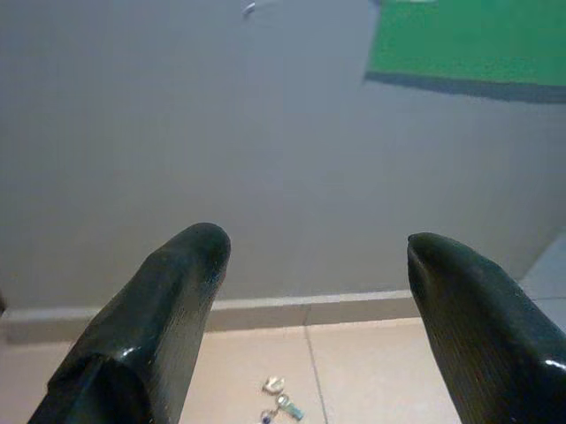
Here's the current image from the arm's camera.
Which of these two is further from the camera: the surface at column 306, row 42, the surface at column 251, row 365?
surface at column 251, row 365
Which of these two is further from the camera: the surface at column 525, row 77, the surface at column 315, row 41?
surface at column 525, row 77
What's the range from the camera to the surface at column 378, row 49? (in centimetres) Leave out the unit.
49.7
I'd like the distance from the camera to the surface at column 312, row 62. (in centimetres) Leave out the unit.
49.7
